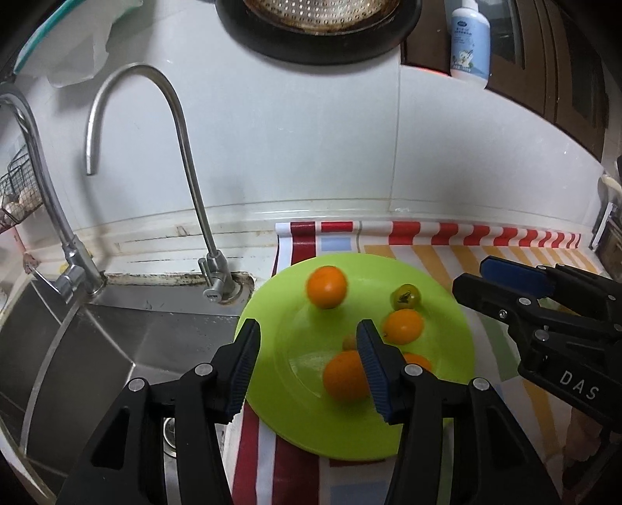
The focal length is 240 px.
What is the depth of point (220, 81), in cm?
20.5
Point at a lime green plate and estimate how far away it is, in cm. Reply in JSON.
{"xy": [295, 423], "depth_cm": 14.1}
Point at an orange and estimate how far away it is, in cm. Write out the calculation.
Position in the image: (326, 286)
Edge pixels: (326, 266), (326, 309)
Size in the image = 309 - 266 = 43 px
True size ~ 4.0 cm
Distance from the camera = focal length * true size / size in the image = 240 * 4.0 / 43 = 22.3 cm
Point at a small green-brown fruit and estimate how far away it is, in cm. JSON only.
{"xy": [405, 296], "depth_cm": 21.6}
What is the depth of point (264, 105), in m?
0.230
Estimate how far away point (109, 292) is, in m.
0.293
